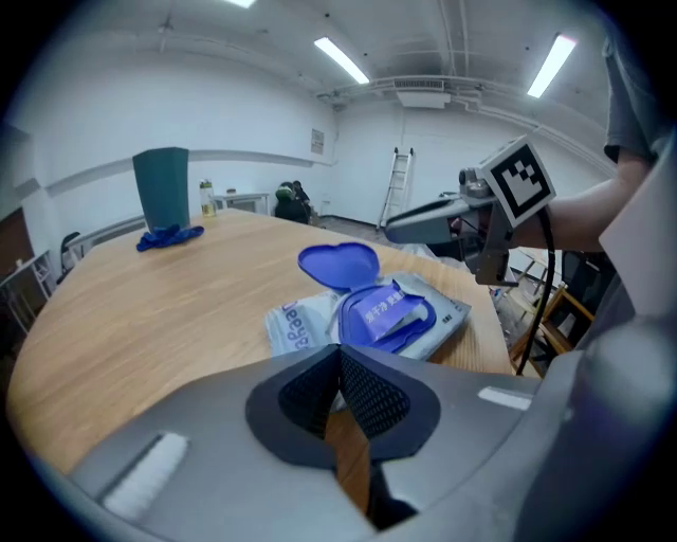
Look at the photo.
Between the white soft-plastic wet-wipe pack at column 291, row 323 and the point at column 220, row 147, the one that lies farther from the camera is the point at column 220, row 147.
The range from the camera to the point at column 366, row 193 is 3.717 m.
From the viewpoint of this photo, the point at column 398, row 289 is 0.163 m away.
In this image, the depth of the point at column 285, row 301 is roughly 0.189 m.
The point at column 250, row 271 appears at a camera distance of 0.241 m.
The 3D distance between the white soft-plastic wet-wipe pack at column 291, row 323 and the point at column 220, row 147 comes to 3.120 m.
